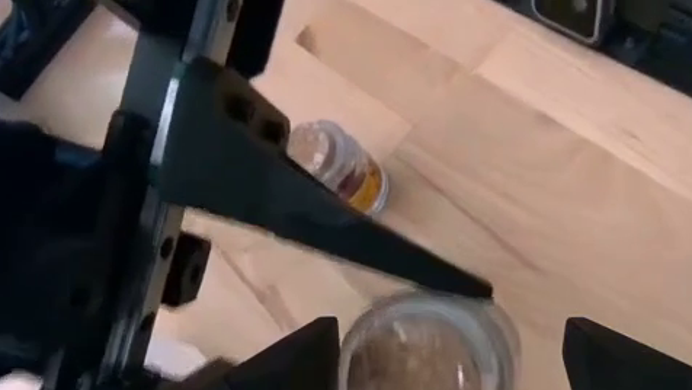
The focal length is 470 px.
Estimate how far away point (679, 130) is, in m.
0.227
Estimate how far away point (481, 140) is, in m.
0.264
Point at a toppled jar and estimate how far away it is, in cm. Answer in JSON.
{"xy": [324, 149], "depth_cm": 22.8}
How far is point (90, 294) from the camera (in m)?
0.102
